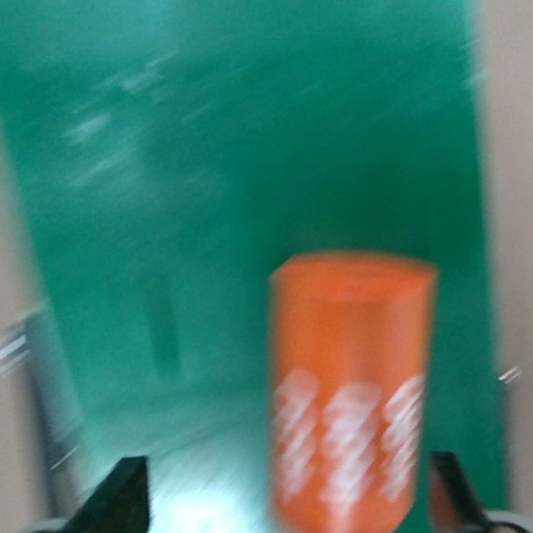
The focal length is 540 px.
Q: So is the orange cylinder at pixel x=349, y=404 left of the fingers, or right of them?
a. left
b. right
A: b.
